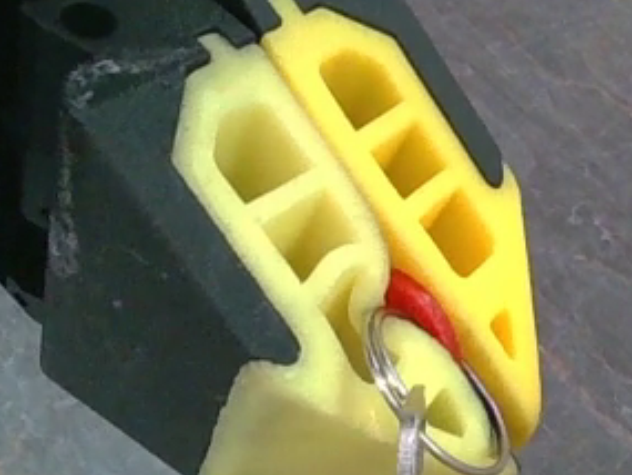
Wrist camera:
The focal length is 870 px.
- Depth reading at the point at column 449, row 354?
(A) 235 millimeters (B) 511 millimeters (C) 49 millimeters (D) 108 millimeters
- (D)
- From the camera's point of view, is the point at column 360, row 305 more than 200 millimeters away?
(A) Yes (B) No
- (B)
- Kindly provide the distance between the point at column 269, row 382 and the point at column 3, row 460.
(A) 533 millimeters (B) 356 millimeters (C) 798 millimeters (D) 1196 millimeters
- (B)
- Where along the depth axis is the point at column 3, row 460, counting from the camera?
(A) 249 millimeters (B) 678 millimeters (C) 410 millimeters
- (C)
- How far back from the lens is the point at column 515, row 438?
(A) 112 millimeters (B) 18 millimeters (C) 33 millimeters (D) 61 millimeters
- (A)
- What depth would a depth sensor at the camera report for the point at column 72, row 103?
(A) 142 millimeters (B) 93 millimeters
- (B)
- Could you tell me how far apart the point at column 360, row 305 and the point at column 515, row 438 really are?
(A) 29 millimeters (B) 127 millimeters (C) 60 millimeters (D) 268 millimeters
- (A)
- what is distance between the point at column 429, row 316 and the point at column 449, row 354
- 5 millimeters
